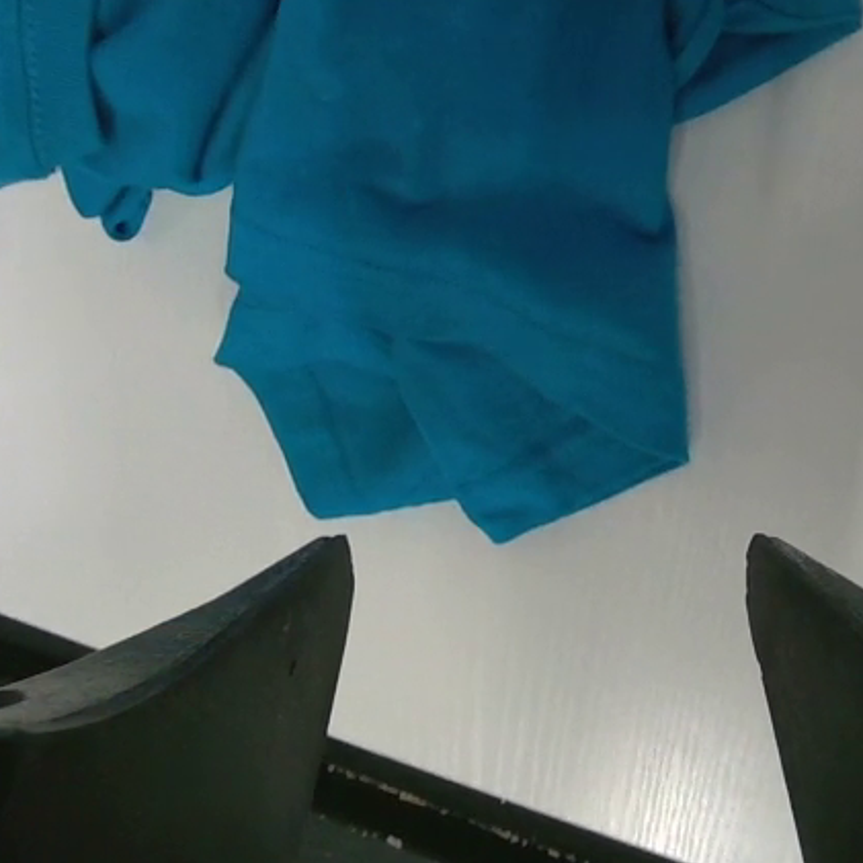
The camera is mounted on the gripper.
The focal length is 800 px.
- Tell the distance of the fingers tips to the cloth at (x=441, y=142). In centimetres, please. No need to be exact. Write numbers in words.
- eleven centimetres
